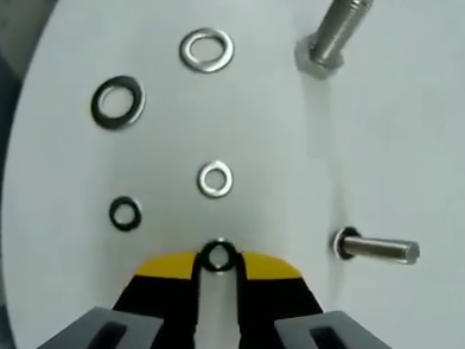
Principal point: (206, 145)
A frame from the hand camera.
in camera coordinates (x right, y down, z forward), what is the position of the large silver bolt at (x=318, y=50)? use centimetres.
(6.6, -5.6, 13.6)

Determine the 3D coordinates of the small washer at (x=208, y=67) in the camera frame, defined as x right, y down, z forward, and express them in centimetres.
(-0.2, -4.7, 15.3)

